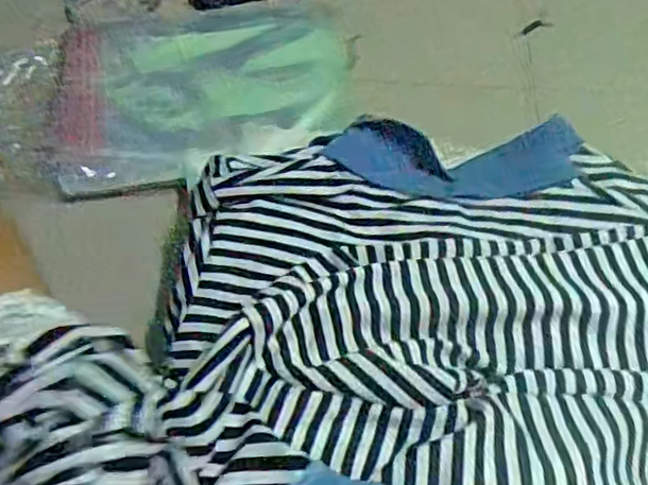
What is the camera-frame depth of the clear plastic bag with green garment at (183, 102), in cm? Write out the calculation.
Edges: (51, 115), (346, 89)
True size across the line of sight ≈ 29.8 cm
Size in pixels = √((346 - 51)² + (115 - 89)²) = 296 px
Focal length ≈ 700 px
Depth = focal length · true size / size in pixels = 700 · 29.8 / 296 = 70.5 cm
